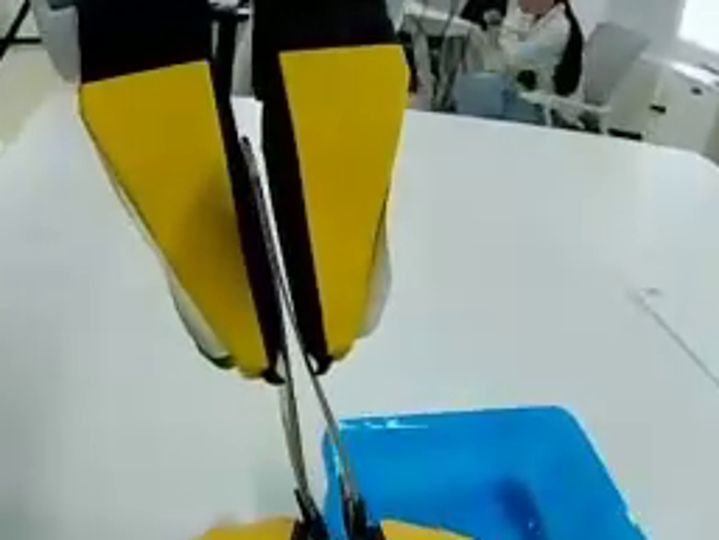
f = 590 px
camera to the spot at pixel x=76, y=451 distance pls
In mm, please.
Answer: The spot at pixel x=76, y=451 sits about 258mm away.
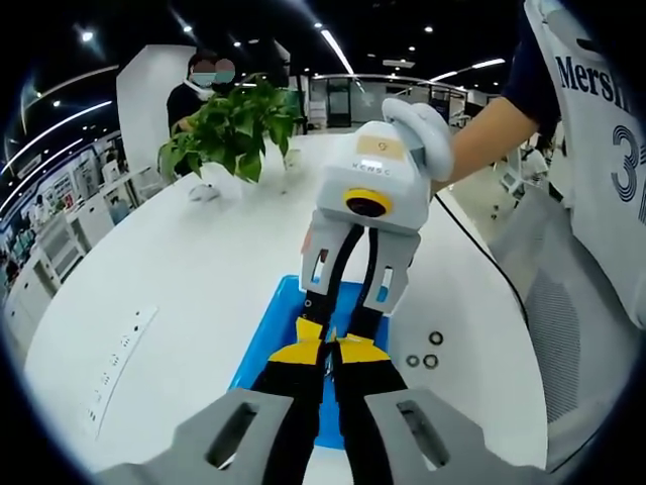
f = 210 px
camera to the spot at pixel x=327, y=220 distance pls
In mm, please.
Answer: The spot at pixel x=327, y=220 sits about 165mm away.
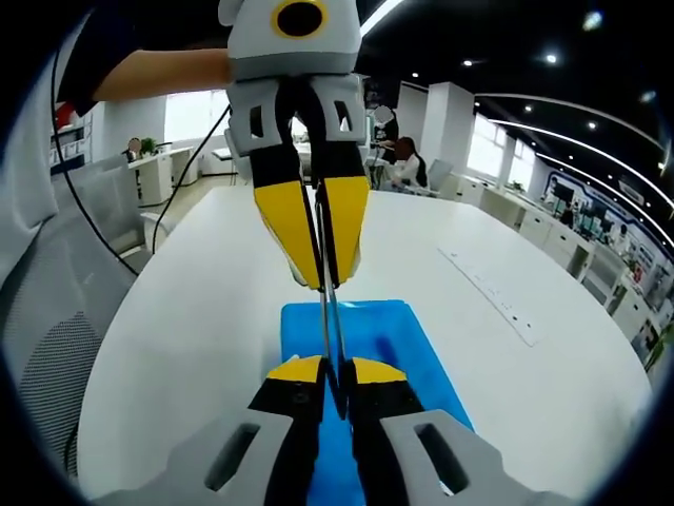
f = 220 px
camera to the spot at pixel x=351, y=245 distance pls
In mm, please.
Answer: The spot at pixel x=351, y=245 sits about 95mm away.
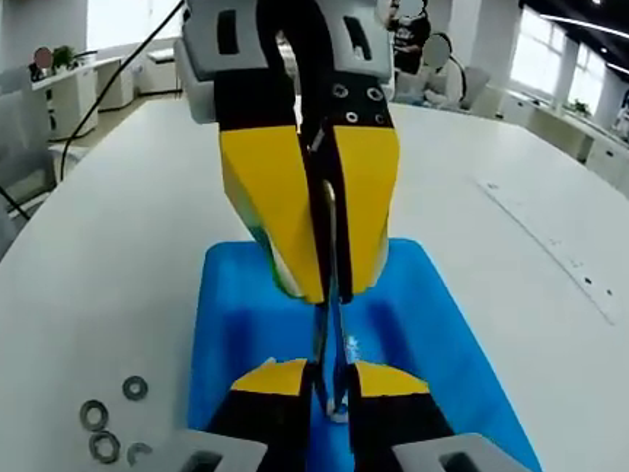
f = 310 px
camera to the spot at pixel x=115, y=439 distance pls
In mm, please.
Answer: The spot at pixel x=115, y=439 sits about 108mm away.
